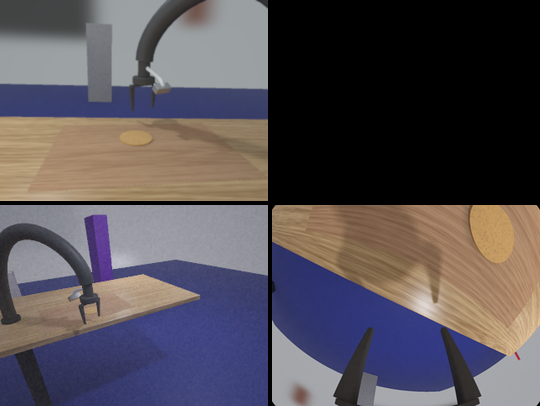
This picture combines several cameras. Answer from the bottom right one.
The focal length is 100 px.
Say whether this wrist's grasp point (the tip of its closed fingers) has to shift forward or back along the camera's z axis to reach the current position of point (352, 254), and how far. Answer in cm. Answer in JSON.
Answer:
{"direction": "back", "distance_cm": 1.8}

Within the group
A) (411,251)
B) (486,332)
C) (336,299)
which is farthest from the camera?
(336,299)

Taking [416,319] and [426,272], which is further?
[416,319]

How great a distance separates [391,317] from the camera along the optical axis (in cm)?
111.6

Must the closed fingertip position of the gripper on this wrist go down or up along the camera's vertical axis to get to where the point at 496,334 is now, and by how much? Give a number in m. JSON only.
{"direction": "down", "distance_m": 0.045}

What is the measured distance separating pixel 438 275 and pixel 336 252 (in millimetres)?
138

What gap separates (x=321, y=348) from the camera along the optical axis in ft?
5.645

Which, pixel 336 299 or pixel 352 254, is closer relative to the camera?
pixel 352 254

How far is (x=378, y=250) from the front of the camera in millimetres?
104

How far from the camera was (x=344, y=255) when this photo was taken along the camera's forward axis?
10.5cm

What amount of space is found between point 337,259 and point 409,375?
8.838 feet

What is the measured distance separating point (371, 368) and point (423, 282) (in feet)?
8.321

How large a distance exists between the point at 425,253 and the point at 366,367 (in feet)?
8.529

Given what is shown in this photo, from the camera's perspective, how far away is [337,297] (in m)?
0.979

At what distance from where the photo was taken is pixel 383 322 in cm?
115.3

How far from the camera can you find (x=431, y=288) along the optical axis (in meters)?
0.130

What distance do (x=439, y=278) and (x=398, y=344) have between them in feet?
4.595

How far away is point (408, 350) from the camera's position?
1458 millimetres

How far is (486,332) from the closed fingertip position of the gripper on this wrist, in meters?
0.196

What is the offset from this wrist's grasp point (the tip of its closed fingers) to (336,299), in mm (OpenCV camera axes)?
(-812, -96, 876)

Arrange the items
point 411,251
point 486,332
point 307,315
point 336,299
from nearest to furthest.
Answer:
point 411,251
point 486,332
point 336,299
point 307,315

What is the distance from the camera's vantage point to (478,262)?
0.105 metres

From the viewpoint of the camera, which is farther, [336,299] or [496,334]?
[336,299]

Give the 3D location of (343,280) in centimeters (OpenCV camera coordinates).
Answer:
(-63.0, -25.1, 87.8)

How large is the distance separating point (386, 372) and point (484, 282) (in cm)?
264.7

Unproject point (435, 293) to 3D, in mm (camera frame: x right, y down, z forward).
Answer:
(39, -17, 133)

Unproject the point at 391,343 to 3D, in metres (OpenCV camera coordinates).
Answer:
(-0.209, 0.528, 1.367)
